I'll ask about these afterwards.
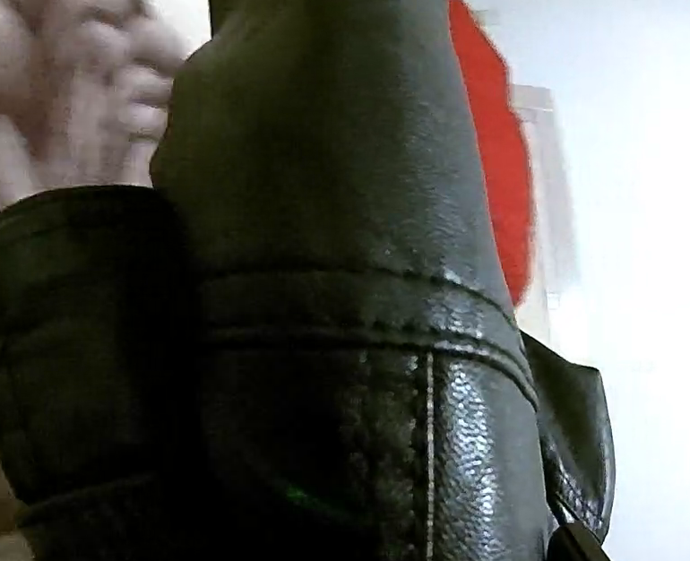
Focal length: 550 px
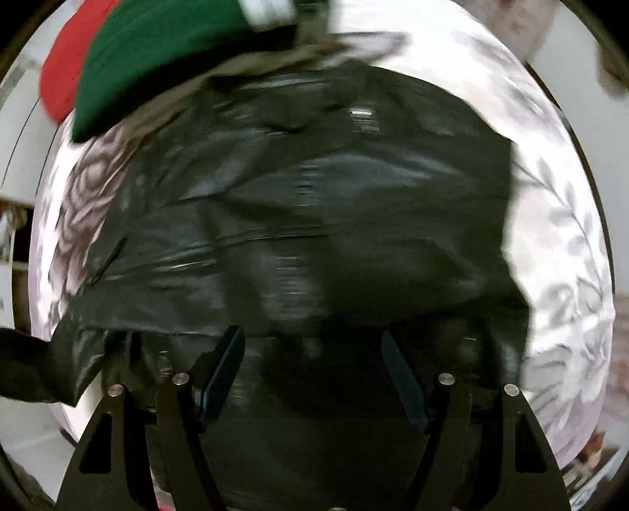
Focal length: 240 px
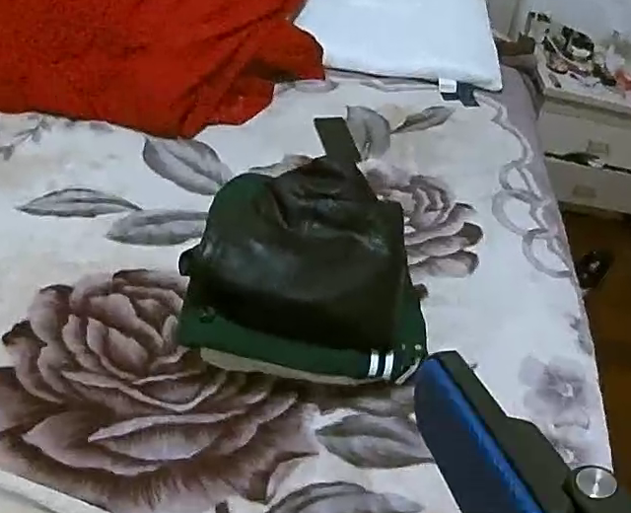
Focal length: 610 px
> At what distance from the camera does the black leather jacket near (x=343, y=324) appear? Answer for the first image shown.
Around 8 centimetres.
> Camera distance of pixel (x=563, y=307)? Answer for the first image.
Estimated at 147 centimetres.
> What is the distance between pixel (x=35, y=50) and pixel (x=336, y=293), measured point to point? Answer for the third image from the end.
Approximately 35 centimetres.
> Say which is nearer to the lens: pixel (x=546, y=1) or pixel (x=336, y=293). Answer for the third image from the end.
That would be pixel (x=336, y=293).
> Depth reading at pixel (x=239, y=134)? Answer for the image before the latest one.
It's 22 centimetres away.
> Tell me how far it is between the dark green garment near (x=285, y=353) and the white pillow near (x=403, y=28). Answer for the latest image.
About 95 centimetres.
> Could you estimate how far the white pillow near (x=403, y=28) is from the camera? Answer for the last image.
Around 136 centimetres.
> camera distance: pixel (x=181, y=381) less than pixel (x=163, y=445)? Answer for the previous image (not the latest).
No.
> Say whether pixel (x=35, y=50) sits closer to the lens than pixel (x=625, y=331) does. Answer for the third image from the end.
Yes.
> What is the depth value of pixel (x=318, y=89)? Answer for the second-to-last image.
Close to 21 centimetres.
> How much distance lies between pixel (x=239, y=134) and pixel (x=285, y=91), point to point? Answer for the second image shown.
Just about 7 centimetres.
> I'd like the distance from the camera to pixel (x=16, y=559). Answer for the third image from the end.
About 25 centimetres from the camera.
